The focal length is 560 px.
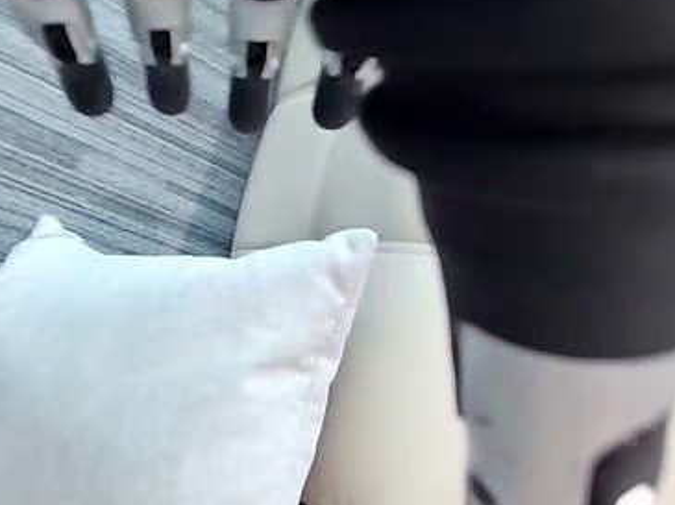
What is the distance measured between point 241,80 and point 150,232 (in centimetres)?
49.8

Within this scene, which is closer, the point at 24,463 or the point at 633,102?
the point at 633,102

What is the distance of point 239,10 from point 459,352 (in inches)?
3.90

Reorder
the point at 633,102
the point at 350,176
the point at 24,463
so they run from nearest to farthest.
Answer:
the point at 633,102
the point at 24,463
the point at 350,176

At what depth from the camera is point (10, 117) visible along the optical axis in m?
0.537

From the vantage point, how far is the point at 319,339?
34.7cm

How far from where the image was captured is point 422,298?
1.423 ft

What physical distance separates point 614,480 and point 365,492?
0.362 metres

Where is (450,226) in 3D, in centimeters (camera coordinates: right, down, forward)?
(1.1, -0.3, 5.9)

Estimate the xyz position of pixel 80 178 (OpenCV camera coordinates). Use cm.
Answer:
(-28.3, -8.1, 57.7)

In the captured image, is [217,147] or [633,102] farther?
[217,147]

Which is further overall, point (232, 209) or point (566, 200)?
point (232, 209)

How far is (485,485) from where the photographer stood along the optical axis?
75 mm

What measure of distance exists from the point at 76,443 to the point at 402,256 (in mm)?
281

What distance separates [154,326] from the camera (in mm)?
390

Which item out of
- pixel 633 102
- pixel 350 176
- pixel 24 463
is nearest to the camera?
pixel 633 102

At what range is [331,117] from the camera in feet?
0.508

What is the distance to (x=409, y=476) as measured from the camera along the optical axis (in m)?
0.394

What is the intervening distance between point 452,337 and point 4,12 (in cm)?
65.3

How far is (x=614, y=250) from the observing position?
0.054 m

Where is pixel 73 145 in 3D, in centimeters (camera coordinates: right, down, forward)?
(-29.1, -11.8, 57.5)

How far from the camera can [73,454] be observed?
37.8 centimetres

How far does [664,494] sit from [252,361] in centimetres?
34.3
